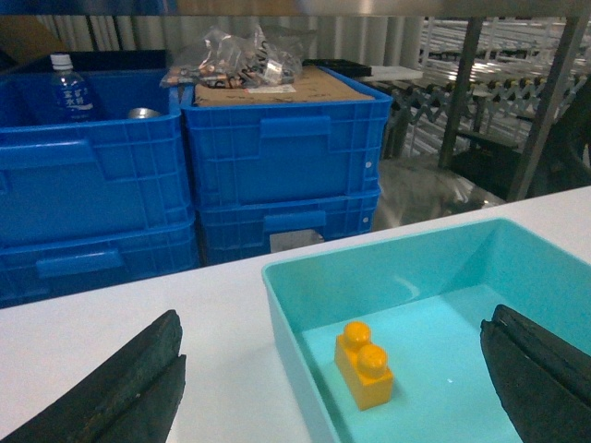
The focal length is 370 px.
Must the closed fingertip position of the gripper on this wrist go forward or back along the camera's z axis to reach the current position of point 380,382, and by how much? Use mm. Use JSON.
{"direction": "forward", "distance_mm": 228}

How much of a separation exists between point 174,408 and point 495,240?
469 millimetres

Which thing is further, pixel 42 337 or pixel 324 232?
pixel 324 232

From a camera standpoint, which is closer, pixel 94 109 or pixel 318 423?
pixel 318 423

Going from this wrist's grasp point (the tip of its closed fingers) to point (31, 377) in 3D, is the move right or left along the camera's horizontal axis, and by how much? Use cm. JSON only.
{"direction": "left", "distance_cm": 28.8}

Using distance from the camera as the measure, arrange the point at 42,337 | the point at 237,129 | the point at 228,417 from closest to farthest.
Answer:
the point at 228,417 < the point at 42,337 < the point at 237,129

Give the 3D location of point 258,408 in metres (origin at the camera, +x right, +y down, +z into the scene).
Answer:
(-0.043, 0.164, 0.346)

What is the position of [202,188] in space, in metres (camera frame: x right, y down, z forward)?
(-0.157, -0.066, 0.575)

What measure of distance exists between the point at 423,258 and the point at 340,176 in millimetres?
232

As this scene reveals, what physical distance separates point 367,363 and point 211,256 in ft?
1.27

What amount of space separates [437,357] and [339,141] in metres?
0.35

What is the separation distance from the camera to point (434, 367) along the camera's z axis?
0.38 meters

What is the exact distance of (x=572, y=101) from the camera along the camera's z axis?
118.3cm

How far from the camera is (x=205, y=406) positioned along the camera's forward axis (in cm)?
35.1

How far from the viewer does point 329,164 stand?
606 millimetres

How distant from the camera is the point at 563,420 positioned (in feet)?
0.24

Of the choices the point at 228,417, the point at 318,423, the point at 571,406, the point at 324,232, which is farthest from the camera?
the point at 324,232

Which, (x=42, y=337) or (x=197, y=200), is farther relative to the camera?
(x=197, y=200)

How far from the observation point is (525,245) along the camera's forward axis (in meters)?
0.44

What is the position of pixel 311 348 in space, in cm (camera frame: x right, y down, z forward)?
(0.7, 12.6, 40.3)

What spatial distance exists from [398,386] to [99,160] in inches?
17.06

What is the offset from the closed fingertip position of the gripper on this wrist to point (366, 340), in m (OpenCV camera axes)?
(0.048, 0.078, 0.246)

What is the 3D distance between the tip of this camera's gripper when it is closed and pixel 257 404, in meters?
0.29

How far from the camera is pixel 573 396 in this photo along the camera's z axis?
73mm

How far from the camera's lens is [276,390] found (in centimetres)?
36.0

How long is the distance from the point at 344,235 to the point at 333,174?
12.1 cm

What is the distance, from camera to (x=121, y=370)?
0.255ft
